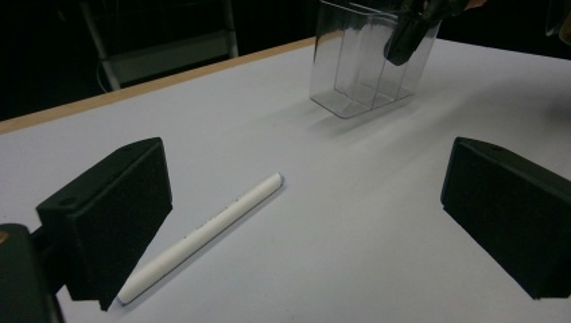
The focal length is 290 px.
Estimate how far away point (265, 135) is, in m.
0.33
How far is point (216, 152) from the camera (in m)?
0.31
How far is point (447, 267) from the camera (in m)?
0.19
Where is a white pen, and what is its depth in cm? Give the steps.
Position in the image: (169, 259)
Opposite edges: (118, 298), (280, 174)
Apparent size = √((280 - 118)² + (298 - 174)²) = 204 px
Physical size ≈ 14.4 cm
Depth = focal length × physical size / apparent size = 290 × 14.4 / 204 = 20.5 cm
